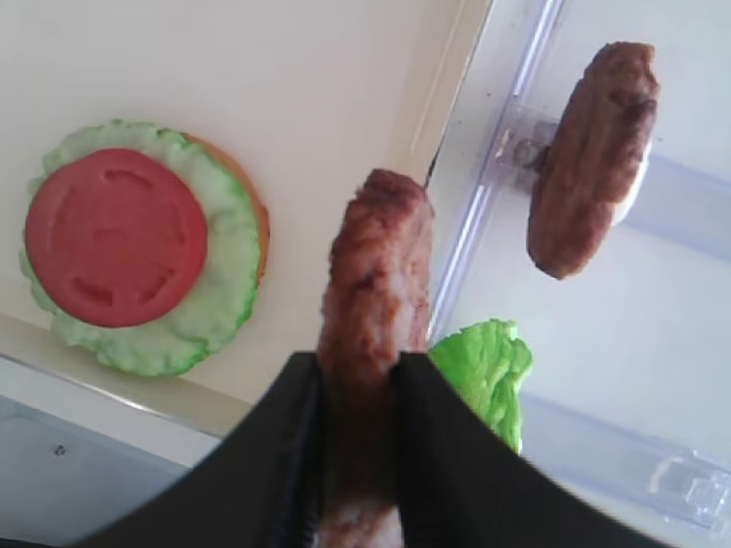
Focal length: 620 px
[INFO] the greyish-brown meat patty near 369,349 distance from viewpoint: 4.2 inches
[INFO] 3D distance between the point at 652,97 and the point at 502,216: 4.3 inches
